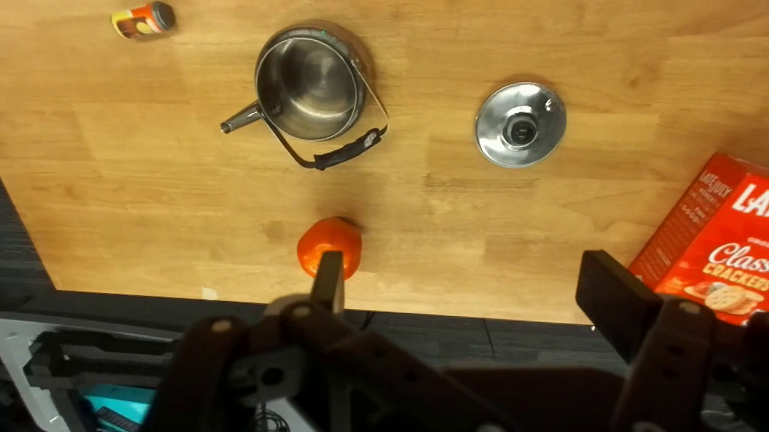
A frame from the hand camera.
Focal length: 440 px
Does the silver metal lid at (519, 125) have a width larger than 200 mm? No
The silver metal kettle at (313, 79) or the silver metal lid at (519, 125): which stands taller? The silver metal kettle
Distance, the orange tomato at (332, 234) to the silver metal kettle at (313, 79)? 176 mm
